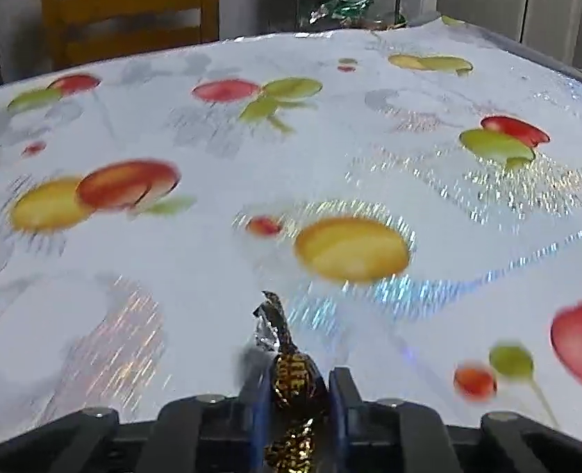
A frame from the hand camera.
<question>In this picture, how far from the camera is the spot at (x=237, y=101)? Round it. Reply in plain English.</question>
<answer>Approximately 39cm.</answer>
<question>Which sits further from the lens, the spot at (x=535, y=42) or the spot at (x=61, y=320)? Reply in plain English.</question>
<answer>The spot at (x=535, y=42) is further away.</answer>
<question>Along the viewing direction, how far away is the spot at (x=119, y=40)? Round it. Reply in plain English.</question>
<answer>Roughly 110cm.</answer>
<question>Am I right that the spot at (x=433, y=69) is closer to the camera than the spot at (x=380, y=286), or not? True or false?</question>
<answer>false</answer>
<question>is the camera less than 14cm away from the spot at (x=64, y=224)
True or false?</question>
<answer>false</answer>
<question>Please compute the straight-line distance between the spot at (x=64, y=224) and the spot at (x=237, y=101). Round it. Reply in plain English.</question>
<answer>About 19cm.</answer>
